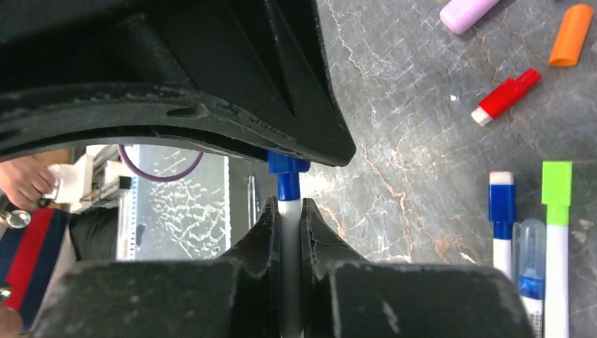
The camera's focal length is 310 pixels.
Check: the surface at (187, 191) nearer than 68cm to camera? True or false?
true
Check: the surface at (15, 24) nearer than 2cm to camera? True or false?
false
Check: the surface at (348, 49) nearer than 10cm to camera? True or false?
false
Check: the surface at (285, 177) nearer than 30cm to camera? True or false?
true
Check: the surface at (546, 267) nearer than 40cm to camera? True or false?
true
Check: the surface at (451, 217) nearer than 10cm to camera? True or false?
false
